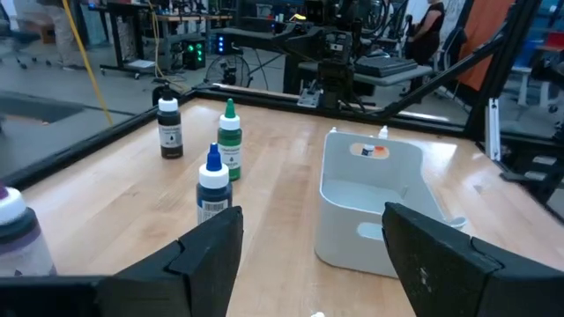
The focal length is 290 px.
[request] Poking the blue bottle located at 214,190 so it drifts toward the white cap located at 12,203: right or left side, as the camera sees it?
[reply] right
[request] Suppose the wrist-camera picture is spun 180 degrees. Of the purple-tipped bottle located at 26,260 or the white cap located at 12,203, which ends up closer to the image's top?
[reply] the purple-tipped bottle
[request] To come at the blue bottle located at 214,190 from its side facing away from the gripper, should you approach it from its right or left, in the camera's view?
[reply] left
